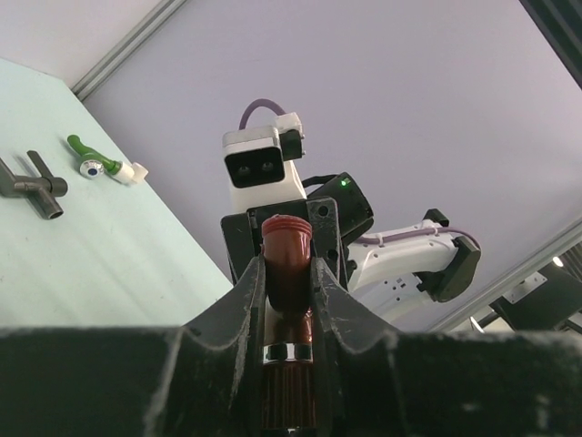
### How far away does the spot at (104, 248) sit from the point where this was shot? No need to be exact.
21 inches

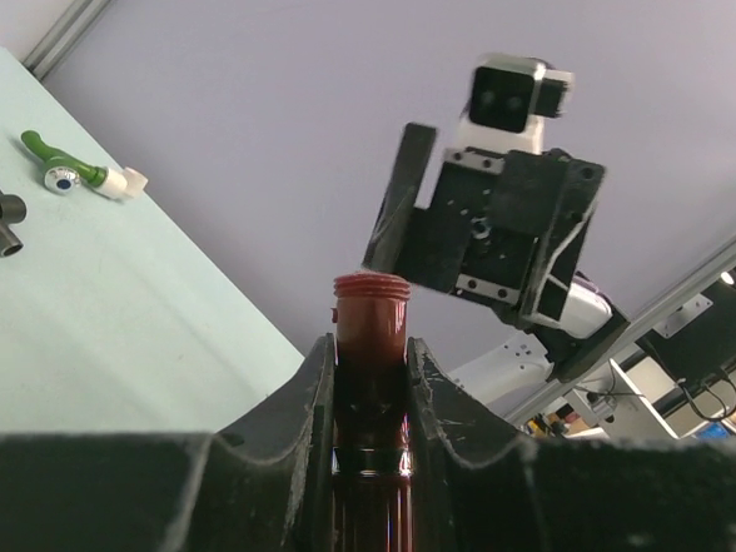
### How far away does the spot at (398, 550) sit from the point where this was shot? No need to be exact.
4 inches

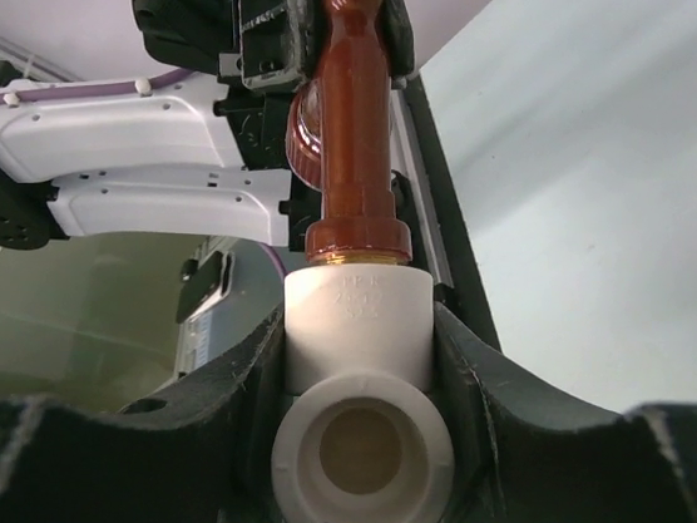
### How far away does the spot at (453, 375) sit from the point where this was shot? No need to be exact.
4 inches

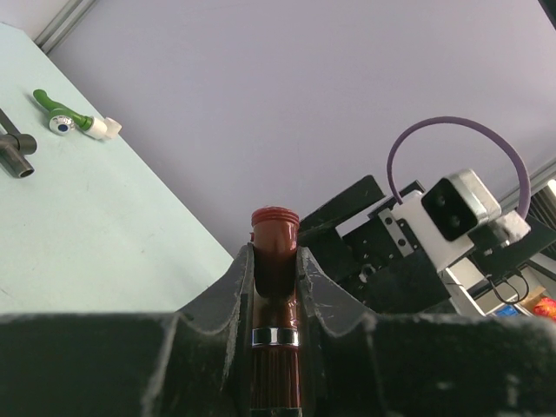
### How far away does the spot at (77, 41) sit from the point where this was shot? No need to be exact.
32 inches

